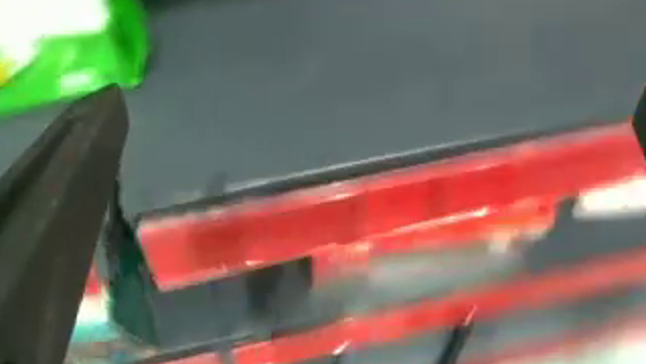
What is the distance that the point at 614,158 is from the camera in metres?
0.352

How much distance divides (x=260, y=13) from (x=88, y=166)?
0.924 ft

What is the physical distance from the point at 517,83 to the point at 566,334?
86.4cm

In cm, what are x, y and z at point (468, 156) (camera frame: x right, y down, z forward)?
(7.3, -1.3, 33.7)

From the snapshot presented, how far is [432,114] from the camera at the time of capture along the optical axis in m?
0.345

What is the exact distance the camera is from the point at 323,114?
1.133ft

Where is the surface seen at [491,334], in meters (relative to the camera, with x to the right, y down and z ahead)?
(0.270, 0.246, 1.094)

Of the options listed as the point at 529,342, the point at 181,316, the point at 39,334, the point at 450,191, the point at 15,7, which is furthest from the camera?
the point at 529,342

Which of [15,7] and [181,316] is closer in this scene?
[15,7]

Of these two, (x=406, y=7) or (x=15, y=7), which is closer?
(x=15, y=7)

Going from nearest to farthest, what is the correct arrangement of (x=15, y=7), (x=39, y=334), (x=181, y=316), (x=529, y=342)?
(x=39, y=334) < (x=15, y=7) < (x=181, y=316) < (x=529, y=342)

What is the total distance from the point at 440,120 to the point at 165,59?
0.499ft

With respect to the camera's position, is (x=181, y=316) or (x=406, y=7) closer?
(x=406, y=7)

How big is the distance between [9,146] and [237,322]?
0.422 metres

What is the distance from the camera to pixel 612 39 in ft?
1.200

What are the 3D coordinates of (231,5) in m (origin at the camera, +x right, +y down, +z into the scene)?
(-0.053, -0.102, 0.377)

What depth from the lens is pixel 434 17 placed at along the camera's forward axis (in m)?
0.372

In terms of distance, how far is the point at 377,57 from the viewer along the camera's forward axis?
0.361 metres

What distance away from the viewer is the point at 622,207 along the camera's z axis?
0.756 meters

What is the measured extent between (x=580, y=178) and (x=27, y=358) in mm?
321

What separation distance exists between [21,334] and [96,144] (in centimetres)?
3.8

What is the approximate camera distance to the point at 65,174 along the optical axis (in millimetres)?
101

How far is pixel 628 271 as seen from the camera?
773mm
